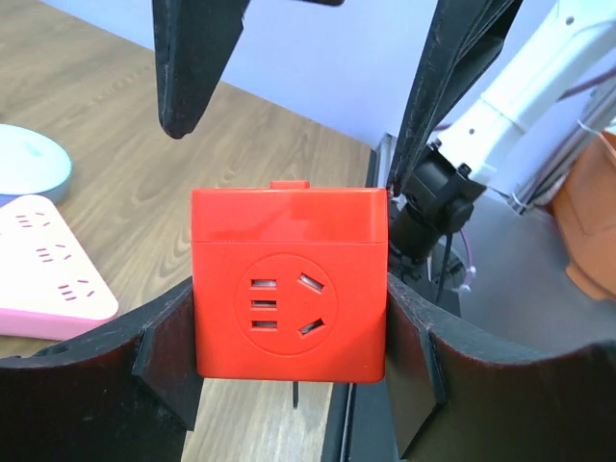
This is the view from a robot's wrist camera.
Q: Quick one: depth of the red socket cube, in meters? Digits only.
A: 0.112
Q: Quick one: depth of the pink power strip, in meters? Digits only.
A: 0.291
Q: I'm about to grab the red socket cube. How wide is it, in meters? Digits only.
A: 0.059
